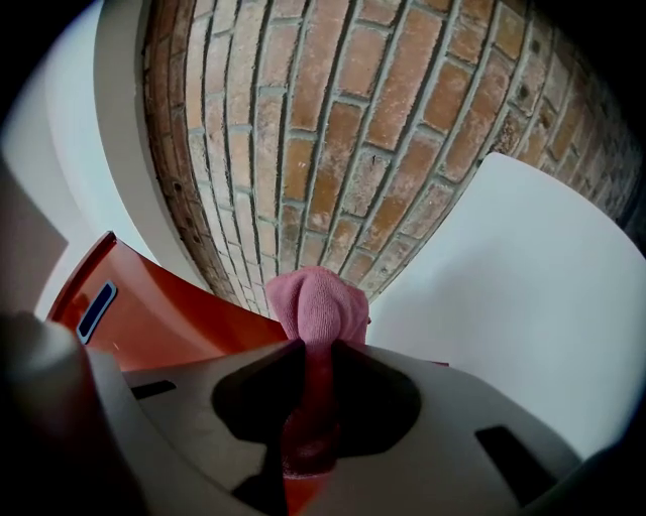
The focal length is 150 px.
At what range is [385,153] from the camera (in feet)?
0.611

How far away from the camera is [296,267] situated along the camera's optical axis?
42.9cm

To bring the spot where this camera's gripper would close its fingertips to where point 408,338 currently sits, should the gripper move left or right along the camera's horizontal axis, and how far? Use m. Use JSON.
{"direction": "right", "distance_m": 0.169}

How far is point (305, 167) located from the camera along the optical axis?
23.1 cm

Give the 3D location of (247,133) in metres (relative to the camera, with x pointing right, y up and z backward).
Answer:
(-0.124, 0.232, -0.200)

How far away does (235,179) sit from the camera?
272 mm

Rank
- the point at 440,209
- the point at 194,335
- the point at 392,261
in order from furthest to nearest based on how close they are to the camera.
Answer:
the point at 392,261, the point at 440,209, the point at 194,335

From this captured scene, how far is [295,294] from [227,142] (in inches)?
12.48

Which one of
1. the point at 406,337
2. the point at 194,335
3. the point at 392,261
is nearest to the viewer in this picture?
the point at 194,335

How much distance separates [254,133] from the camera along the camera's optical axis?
0.200 meters

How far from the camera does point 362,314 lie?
11.6 cm

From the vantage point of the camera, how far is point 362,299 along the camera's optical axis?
4.65 inches

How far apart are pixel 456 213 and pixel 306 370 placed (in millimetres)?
304

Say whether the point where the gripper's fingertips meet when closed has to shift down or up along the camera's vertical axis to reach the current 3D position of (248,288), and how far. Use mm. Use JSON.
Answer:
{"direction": "down", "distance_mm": 42}

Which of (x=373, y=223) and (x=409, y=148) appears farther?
(x=373, y=223)

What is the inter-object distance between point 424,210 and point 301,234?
0.829 feet

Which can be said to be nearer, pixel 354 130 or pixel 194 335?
pixel 194 335

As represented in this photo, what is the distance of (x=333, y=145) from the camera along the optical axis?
19.6cm

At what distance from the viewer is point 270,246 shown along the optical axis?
39.3 centimetres

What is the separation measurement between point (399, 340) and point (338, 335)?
23.8 centimetres

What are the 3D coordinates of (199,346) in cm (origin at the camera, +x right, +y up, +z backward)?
(-10.9, -7.2, -10.8)

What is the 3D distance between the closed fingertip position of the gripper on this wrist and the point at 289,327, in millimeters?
18

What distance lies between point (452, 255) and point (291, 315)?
0.248m

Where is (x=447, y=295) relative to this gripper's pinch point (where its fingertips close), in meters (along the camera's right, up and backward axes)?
(0.195, 0.010, -0.077)

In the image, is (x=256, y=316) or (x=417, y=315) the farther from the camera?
(x=417, y=315)

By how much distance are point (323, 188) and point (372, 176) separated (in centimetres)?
8.7

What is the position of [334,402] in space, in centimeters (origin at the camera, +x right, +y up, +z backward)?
(1.2, -10.3, -9.2)
